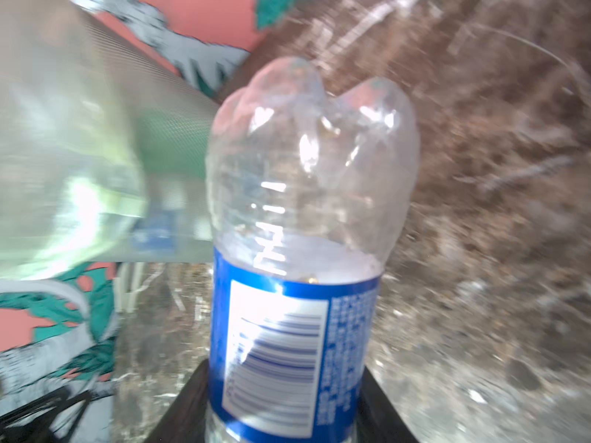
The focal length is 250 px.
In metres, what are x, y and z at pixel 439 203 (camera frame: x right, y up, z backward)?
(0.117, 0.013, -0.213)

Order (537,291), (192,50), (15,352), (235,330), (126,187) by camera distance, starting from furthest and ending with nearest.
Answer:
(15,352) → (192,50) → (126,187) → (537,291) → (235,330)

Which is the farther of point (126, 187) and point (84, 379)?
point (84, 379)

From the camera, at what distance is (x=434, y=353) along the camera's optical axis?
197 mm

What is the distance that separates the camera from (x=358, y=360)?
0.207 ft

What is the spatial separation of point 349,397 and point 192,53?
563mm

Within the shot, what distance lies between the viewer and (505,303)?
0.178m

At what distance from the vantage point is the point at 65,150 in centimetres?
16.0

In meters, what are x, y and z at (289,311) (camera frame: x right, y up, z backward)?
(-0.001, -0.019, -0.056)

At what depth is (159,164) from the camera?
225 millimetres

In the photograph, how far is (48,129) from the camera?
5.85 inches

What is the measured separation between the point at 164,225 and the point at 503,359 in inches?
11.97

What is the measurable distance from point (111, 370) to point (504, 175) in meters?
0.909

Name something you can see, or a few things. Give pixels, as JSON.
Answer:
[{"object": "bottle", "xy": [309, 161]}]

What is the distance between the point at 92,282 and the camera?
0.670 metres

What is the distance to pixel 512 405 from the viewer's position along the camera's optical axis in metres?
0.166

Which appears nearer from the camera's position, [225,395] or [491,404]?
[225,395]

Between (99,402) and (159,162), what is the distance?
0.741 metres
